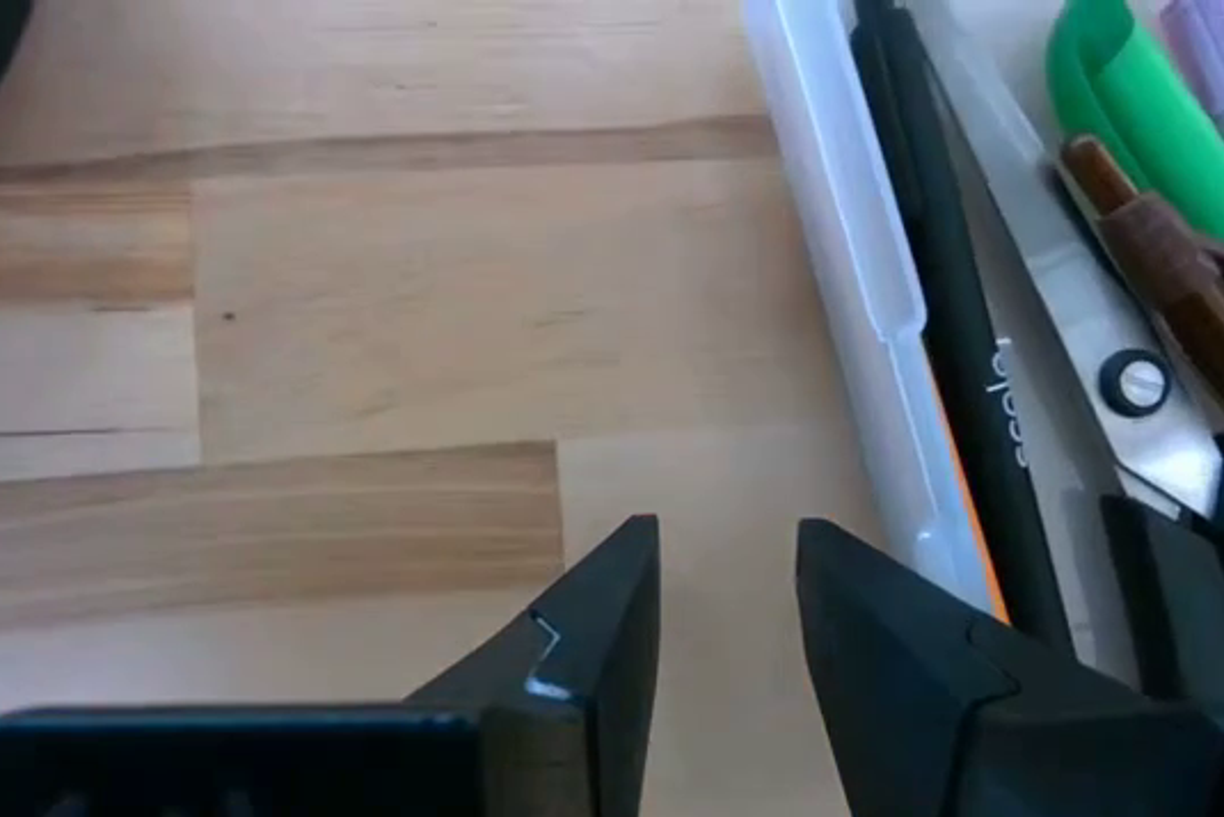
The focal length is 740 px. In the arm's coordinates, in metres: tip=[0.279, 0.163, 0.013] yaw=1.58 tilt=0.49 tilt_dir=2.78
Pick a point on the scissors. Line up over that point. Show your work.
Scissors: pixel (1138, 385)
Spot straight below the gripper: (716, 544)
Offset right in the picture: about 0.060 m
Offset up in the picture: about 0.024 m
Picture right, in the arm's axes = (cos(yaw), sin(yaw)) = (cos(1.58), sin(1.58)) = (-0.009, 1.000)
Picture up, in the arm's axes = (-sin(yaw), cos(yaw)) = (-1.000, -0.009)
Move = offset right * picture right + offset up * picture up = 0.060 * (-0.009, 1.000) + 0.024 * (-1.000, -0.009) = (-0.025, 0.060) m
New position = tip + move = (0.279, 0.163) + (-0.025, 0.060) = (0.254, 0.223) m
Length of the move = sqrt((-0.025)^2 + 0.060^2) = 0.065 m
Lined up to begin with (within 0.02 m)? 0.065 >= 0.02, so no
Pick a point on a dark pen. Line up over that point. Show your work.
Dark pen: pixel (957, 344)
Spot straight below the gripper: (716, 544)
Offset right in the picture: about 0.030 m
Offset up in the picture: about 0.030 m
Picture right, in the arm's axes = (cos(yaw), sin(yaw)) = (cos(1.58), sin(1.58)) = (-0.009, 1.000)
Picture up, in the arm's axes = (-sin(yaw), cos(yaw)) = (-1.000, -0.009)
Move = offset right * picture right + offset up * picture up = 0.030 * (-0.009, 1.000) + 0.030 * (-1.000, -0.009) = (-0.030, 0.030) m
New position = tip + move = (0.279, 0.163) + (-0.030, 0.030) = (0.249, 0.193) m
Length of the move = sqrt((-0.030)^2 + 0.030^2) = 0.042 m
Lined up to begin with (within 0.02 m)? 0.042 >= 0.02, so no
